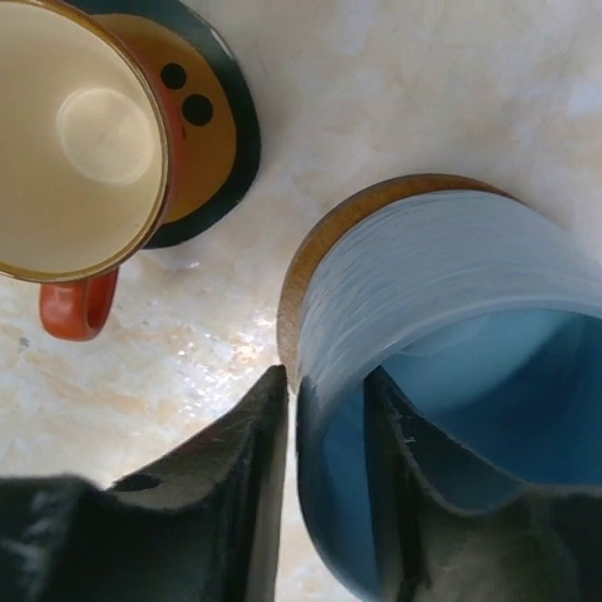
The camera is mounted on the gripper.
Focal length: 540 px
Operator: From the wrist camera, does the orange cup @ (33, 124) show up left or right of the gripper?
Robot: left
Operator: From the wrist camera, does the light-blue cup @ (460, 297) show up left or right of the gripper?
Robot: right
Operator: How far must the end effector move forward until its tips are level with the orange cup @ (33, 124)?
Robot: 2.4 in
